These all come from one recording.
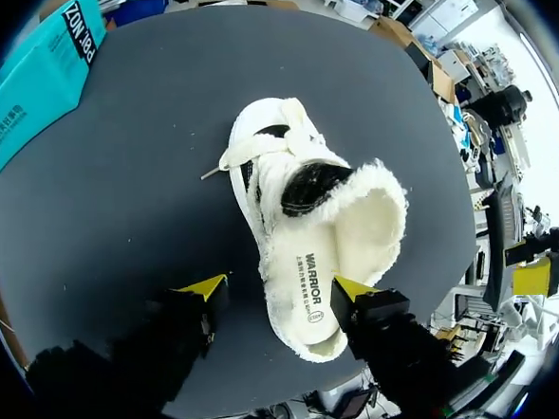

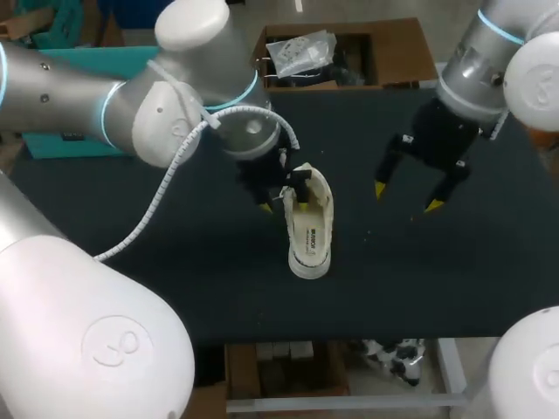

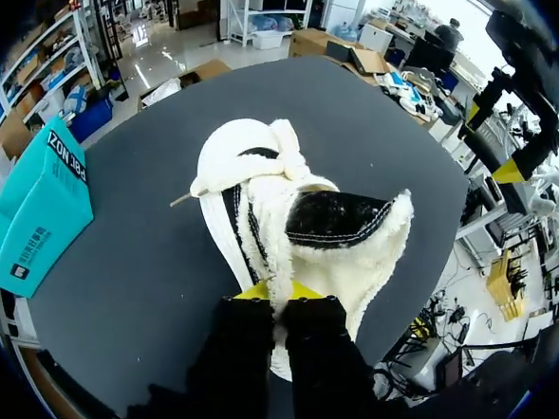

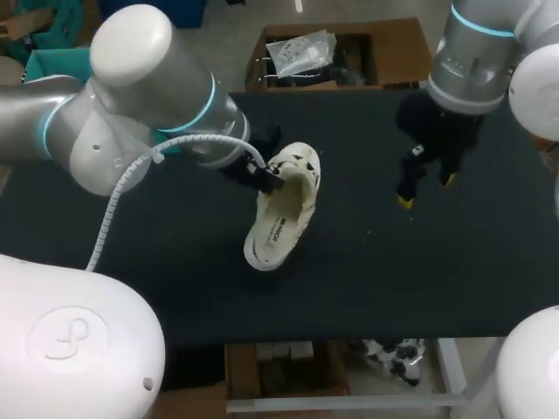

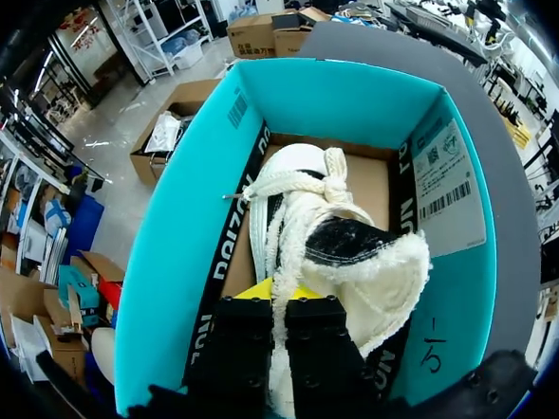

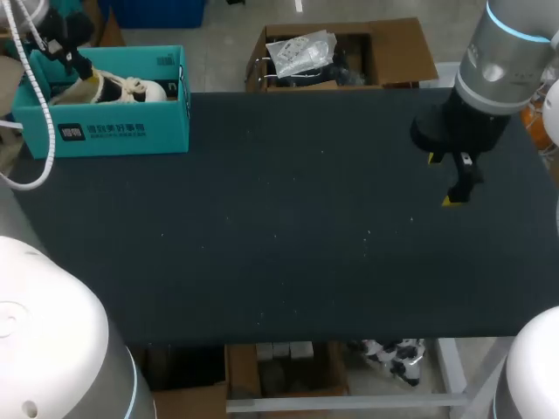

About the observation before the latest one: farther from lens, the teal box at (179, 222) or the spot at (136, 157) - The spot at (136, 157)
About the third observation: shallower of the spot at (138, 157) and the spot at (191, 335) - The spot at (191, 335)
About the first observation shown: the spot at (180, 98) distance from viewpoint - 0.190 meters
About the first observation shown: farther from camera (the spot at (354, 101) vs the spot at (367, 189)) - The spot at (354, 101)
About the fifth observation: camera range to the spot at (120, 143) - 1.600 meters
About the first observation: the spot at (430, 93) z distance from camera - 0.372 meters
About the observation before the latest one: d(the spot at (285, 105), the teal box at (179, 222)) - 0.170 meters
